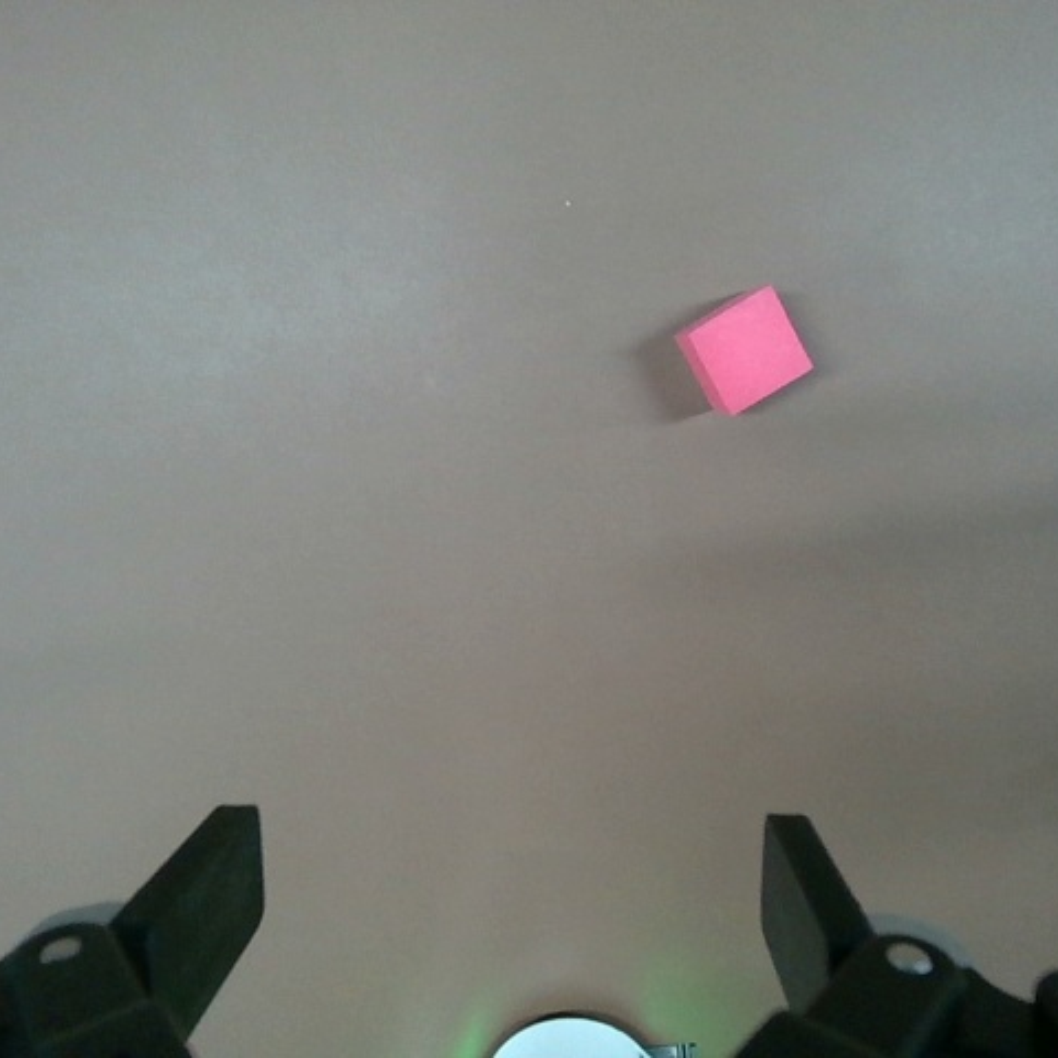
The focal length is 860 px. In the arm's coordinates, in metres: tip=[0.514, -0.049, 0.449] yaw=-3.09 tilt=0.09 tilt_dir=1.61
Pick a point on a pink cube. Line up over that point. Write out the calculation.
Pink cube: pixel (743, 351)
Going straight down, the gripper lands at: (553, 510)
Offset right in the picture ≈ 0.122 m
Offset up in the picture ≈ 0.106 m
Picture right, in the arm's axes = (cos(yaw), sin(yaw)) = (cos(-3.09), sin(-3.09)) = (-0.999, -0.052)
Picture up, in the arm's axes = (-sin(yaw), cos(yaw)) = (0.052, -0.999)
Move = offset right · picture right + offset up · picture up = 0.122 · (-0.999, -0.052) + 0.106 · (0.052, -0.999) = (-0.116, -0.112) m
Target = tip + move = (0.514, -0.049) + (-0.116, -0.112) = (0.398, -0.161) m
Length of the move = √((-0.116)² + (-0.112)²) = 0.161 m
Lined up to begin with (within 0.02 m)? 0.161 ≥ 0.02, so no
